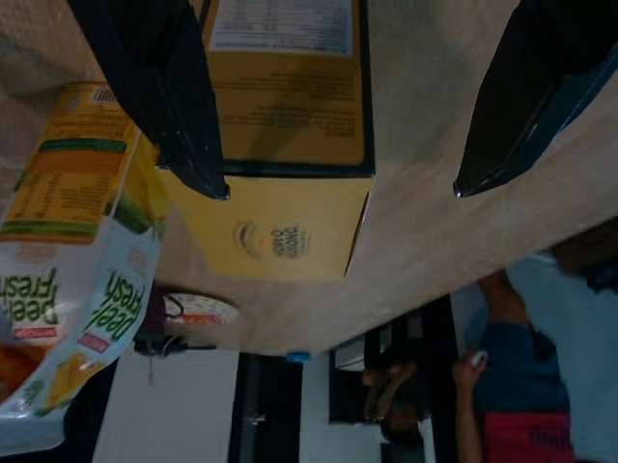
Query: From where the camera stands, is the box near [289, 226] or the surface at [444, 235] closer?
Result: The box near [289, 226] is nearer the lens.
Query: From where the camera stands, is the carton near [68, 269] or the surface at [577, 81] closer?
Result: The surface at [577, 81] is nearer the lens.
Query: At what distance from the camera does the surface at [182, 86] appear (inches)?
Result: It's about 2.9 in away.
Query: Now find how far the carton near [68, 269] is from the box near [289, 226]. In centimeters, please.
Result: They're about 11.8 cm apart.
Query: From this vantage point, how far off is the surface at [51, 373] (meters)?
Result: Estimated at 0.195 m.
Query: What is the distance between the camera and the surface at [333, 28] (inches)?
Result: It's about 6.6 in away.
